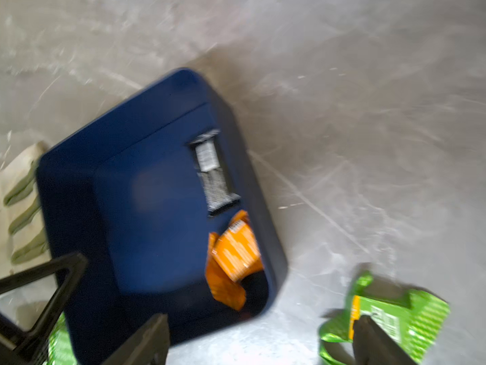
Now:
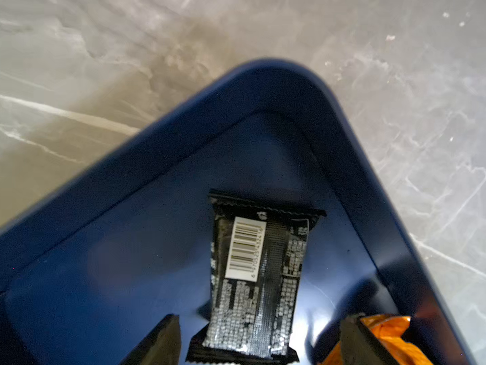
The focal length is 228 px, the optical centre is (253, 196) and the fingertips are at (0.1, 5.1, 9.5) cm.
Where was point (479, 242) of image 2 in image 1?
[334, 202]
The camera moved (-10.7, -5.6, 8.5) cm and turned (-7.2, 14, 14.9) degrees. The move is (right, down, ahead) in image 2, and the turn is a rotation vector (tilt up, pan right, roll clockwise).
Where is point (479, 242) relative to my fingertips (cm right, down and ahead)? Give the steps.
Match in image 1: (334, 202)
Lens distortion: small
Corrected for the turn = (334, 202) rotated by (7.2, -14, -14.9) degrees = (271, 161)
Disparity in x = 271 - 479 = -208 px
Pixels from centre = 271 - 253 = 18 px
Depth = (focal length · move right - pixels from centre · move ahead) / disparity = (228 · (-10.7) - 18 · 8.5) / (-208) = (-2439.6 - 153) / (-208) = -2592.6 / (-208) = 12.5 cm
Right of the camera = (x - centre x) · depth / focal length = (479 - 253) · 12.5 / 228 = 12.4 cm
Down from the camera = (y - centre y) · depth / focal length = (242 - 196) · 12.5 / 228 = 2.5 cm
Offset = (right, down, depth) - fingertips = (12.4, 2.5, 12.5) - (0.1, 5.1, 9.5) = (12.3, -2.6, 3.0) cm
Between the fingers? no
